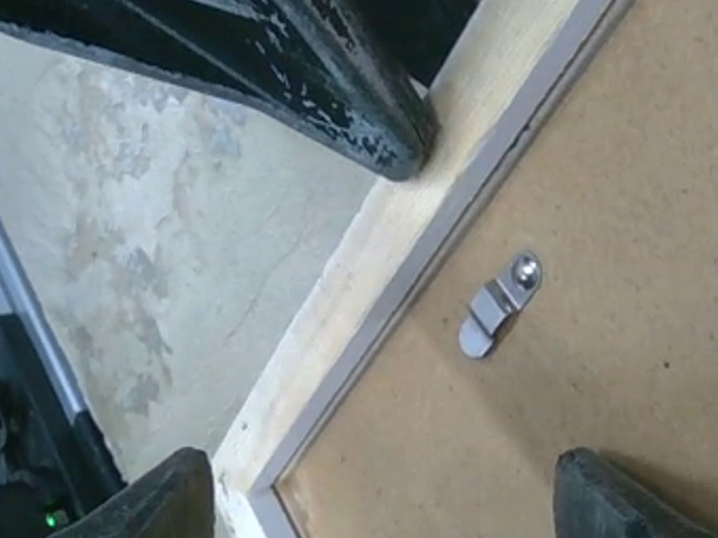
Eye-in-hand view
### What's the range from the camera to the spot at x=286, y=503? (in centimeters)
approximately 21.9 centimeters

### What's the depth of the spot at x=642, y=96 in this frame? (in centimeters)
approximately 13.6 centimeters

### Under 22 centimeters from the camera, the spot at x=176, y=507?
yes

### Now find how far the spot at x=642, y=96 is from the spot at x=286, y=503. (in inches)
approximately 5.1 inches

